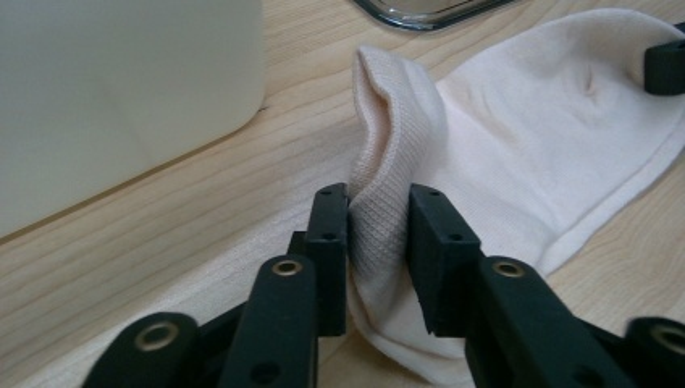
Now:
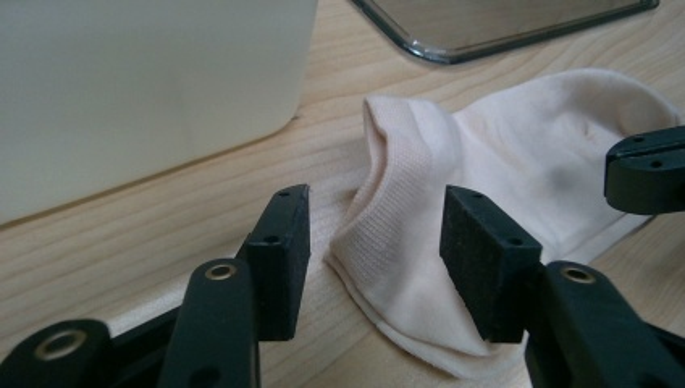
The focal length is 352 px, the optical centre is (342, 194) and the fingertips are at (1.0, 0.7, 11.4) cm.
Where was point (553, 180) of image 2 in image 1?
[548, 149]
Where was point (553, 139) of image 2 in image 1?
[548, 101]
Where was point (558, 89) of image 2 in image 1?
[560, 38]
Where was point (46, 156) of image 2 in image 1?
out of view
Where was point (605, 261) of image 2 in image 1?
[608, 231]
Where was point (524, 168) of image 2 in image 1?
[514, 139]
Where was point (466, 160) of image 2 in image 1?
[450, 137]
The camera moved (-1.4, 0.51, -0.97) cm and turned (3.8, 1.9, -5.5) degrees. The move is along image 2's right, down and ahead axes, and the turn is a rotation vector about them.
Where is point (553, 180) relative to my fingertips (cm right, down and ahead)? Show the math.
Match in image 1: (548, 149)
Lens distortion: small
Corrected for the turn = (548, 149) rotated by (-3.8, -1.9, 5.5) degrees = (534, 192)
Shift in x = 534 - 553 = -19 px
Pixels from centre = 534 - 342 = 192 px
Depth = (focal length * move right - pixels from centre * move ahead) / shift = (352 * (-1.4) - 192 * (-0.97)) / (-19) = (-492.8 - (-186.24)) / (-19) = -306.56 / (-19) = 16.1 cm
Right of the camera = (x - centre x) * depth / focal length = (553 - 342) * 16.1 / 352 = 9.7 cm
Down from the camera = (y - centre y) * depth / focal length = (180 - 194) * 16.1 / 352 = -0.6 cm
Offset = (right, down, depth) - fingertips = (9.7, -0.6, 16.1) - (1.0, 0.7, 11.4) = (8.7, -1.3, 4.7) cm
Between the fingers? no
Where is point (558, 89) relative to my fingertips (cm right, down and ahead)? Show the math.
Match in image 1: (560, 38)
Lens distortion: small
Corrected for the turn = (560, 38) rotated by (-3.8, -1.9, 5.5) degrees = (551, 88)
Shift in x = 551 - 558 = -7 px, too small to triangulate
Depth by eye: about 17.7 cm
Right of the camera = (x - centre x) * depth / focal length = (558 - 342) * 17.7 / 352 = 10.9 cm
Down from the camera = (y - centre y) * depth / focal length = (89 - 194) * 17.7 / 352 = -5.3 cm
Offset = (right, down, depth) - fingertips = (10.9, -5.3, 17.7) - (1.0, 0.7, 11.4) = (9.9, -6.0, 6.3) cm
Between the fingers? no
